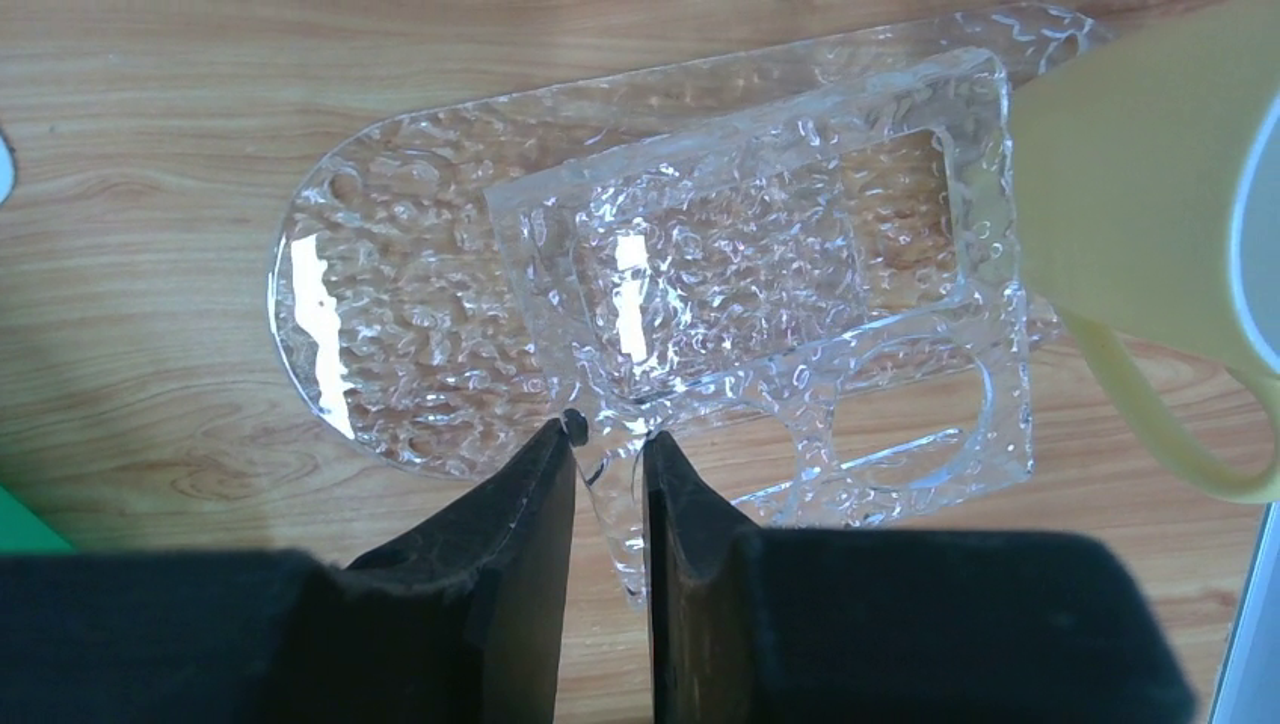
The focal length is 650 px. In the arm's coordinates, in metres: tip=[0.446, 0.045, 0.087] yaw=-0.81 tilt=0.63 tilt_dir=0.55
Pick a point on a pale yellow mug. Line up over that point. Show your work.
Pale yellow mug: at (1144, 124)
Where the gripper would land: (586, 358)
Gap right in the picture ≈ 0.110 m
Gap up in the picture ≈ 0.066 m
Picture right, in the arm's axes = (cos(yaw), sin(yaw)) = (cos(-0.81), sin(-0.81)) = (0.689, -0.724)
Picture up, in the arm's axes = (-sin(yaw), cos(yaw)) = (0.724, 0.689)
Move = gap right × picture right + gap up × picture up = 0.110 × (0.689, -0.724) + 0.066 × (0.724, 0.689) = (0.124, -0.034) m
Goal = tip + move = (0.446, 0.045) + (0.124, -0.034) = (0.570, 0.011) m
Length of the move = √(0.124² + (-0.034)²) = 0.129 m
Lined up to begin with (within 0.02 m)? 0.129 ≥ 0.02, so no
